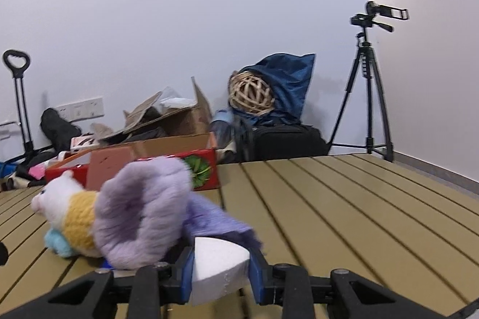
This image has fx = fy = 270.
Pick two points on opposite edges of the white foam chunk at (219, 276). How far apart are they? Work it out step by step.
True size: about 3.2 cm
Opposite edges: (217, 299), (224, 240)
Size in the image = sqrt((224 - 217)^2 + (299 - 240)^2) = 59 px
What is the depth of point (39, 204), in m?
0.253
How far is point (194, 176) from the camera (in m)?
0.466
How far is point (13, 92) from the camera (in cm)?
105.3
